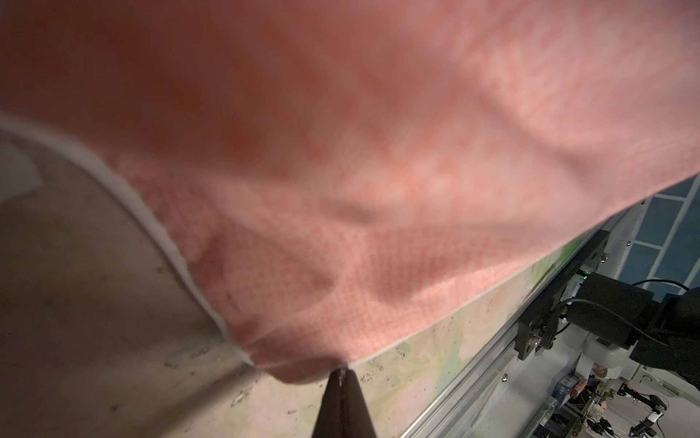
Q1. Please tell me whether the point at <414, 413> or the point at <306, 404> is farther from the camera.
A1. the point at <414, 413>

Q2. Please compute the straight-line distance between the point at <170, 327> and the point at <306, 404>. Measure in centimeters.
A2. 7.7 cm

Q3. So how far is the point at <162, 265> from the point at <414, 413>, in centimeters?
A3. 21.1 cm

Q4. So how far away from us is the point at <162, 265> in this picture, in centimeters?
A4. 6.4 cm

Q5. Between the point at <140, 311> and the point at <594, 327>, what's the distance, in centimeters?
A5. 42.3 cm

